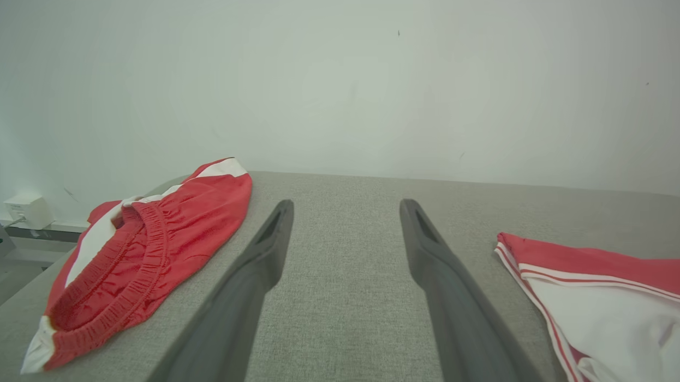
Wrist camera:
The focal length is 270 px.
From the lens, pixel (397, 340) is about 0.196 m away.
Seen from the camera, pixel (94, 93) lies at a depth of 0.584 m.
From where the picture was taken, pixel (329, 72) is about 0.551 m away.
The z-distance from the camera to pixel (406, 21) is 0.506 m.
